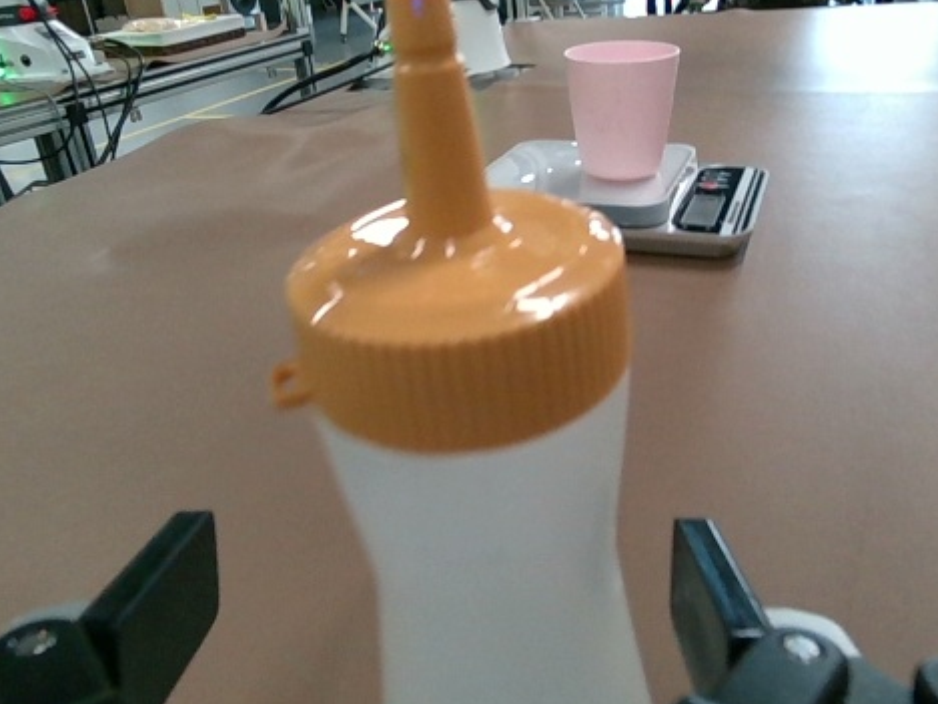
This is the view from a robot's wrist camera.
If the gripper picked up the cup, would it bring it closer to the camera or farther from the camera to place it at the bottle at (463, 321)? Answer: closer
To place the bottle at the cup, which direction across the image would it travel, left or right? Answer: right
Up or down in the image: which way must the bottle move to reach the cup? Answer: up
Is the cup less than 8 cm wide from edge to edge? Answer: yep
